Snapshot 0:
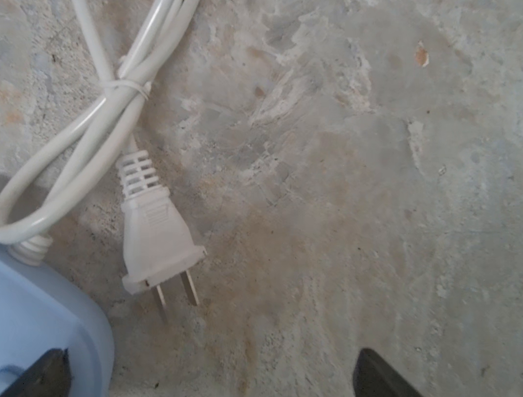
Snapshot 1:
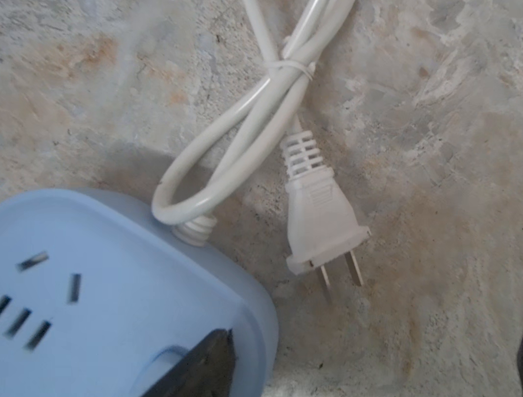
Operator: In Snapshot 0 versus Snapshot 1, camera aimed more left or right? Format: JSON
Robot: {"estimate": "right"}
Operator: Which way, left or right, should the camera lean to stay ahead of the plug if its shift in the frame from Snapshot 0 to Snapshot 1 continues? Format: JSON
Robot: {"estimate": "right"}
